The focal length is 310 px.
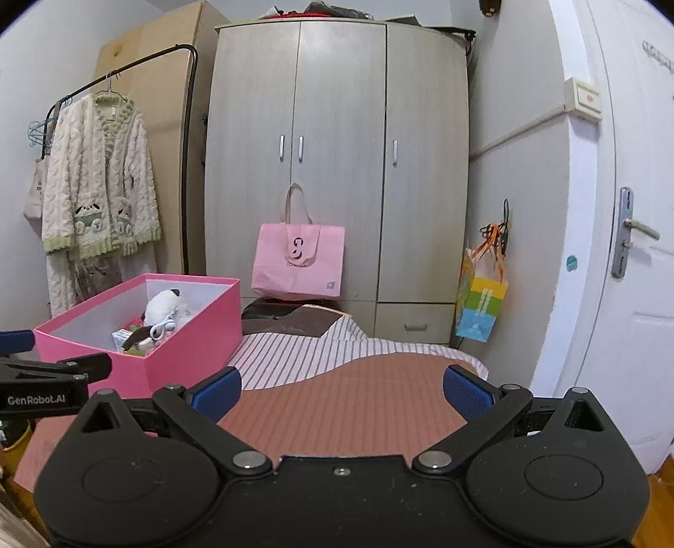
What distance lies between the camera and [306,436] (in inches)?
12.53

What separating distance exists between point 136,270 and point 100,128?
65.2 centimetres

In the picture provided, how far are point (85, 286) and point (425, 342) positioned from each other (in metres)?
1.733

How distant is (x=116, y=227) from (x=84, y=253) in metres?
0.180

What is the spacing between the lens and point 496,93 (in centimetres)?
84.1

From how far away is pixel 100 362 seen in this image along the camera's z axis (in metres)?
0.165

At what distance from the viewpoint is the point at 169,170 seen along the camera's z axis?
1.156m

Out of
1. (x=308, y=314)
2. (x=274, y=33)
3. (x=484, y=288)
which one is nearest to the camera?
(x=308, y=314)

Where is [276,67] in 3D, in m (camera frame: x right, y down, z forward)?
(-0.252, -0.898, 0.964)

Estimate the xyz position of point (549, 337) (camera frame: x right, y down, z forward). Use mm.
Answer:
(486, 93, 609)

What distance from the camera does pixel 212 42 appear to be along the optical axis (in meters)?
1.083

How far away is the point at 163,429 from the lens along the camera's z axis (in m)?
0.071

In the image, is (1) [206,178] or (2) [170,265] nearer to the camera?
(1) [206,178]

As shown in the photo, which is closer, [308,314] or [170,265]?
[308,314]

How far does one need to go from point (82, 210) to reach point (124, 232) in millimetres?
229

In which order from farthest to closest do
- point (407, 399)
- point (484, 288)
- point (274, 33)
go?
1. point (274, 33)
2. point (484, 288)
3. point (407, 399)

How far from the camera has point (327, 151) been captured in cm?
107.5

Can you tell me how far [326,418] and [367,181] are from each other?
3.152ft

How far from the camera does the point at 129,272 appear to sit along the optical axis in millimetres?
1166

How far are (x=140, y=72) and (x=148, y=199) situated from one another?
716 mm

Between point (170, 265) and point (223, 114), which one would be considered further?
point (170, 265)

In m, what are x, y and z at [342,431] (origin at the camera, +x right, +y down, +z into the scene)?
(0.002, 0.149, 0.330)

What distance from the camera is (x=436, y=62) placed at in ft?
3.160
